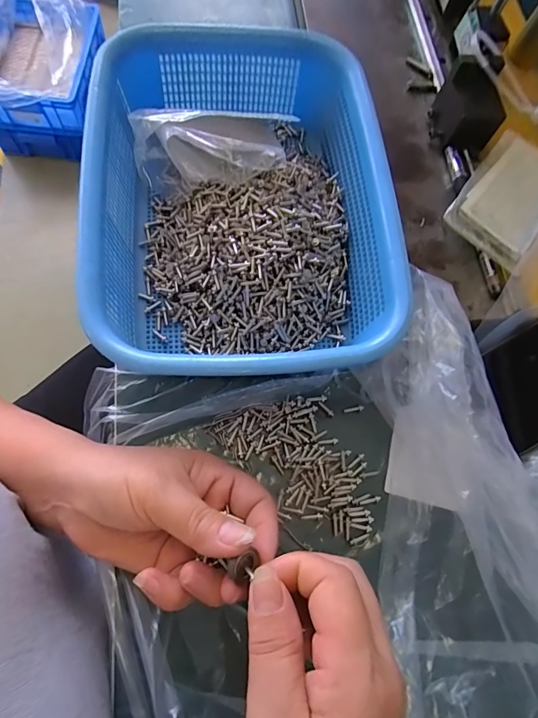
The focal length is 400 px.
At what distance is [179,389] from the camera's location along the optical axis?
11.35 inches

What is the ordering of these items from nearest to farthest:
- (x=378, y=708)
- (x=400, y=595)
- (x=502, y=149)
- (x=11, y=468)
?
(x=378, y=708) < (x=11, y=468) < (x=400, y=595) < (x=502, y=149)

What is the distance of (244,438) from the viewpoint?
28.3 cm

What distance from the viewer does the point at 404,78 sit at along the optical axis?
0.407 meters

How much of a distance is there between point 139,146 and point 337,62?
0.171 metres

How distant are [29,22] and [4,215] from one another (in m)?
0.642

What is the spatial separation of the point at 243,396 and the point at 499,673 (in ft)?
0.766

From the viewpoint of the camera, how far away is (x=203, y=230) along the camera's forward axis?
304mm

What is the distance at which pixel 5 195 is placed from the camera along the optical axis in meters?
1.264

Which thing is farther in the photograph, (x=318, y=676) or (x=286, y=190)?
(x=286, y=190)

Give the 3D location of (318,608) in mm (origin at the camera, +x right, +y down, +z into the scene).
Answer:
(22, 110, 170)

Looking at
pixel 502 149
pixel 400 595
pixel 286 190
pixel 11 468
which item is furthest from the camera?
pixel 502 149

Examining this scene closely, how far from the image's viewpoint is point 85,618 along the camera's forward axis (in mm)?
237

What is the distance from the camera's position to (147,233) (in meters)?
0.333

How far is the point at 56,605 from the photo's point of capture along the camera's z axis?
0.215 metres

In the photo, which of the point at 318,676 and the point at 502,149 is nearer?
the point at 318,676

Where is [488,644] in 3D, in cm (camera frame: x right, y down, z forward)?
(13.7, 17.9, 24.5)

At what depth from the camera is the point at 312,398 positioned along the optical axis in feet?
0.981

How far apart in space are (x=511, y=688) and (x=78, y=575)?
27.9cm

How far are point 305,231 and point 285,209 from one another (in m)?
0.023

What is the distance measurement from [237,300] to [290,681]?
0.224 metres

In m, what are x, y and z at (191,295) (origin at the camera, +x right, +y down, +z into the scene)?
(-0.060, -0.049, 0.304)

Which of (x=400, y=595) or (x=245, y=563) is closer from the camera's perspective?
(x=245, y=563)
